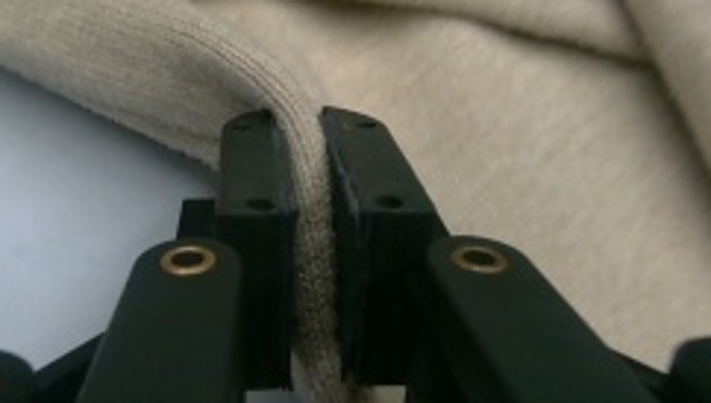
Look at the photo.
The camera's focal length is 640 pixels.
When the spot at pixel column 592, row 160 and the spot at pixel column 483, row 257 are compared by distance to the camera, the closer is the spot at pixel column 483, row 257.
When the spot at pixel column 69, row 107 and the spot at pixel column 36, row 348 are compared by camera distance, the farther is the spot at pixel column 69, row 107.
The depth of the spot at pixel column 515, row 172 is 122 mm.
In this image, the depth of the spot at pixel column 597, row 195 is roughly 125 mm.
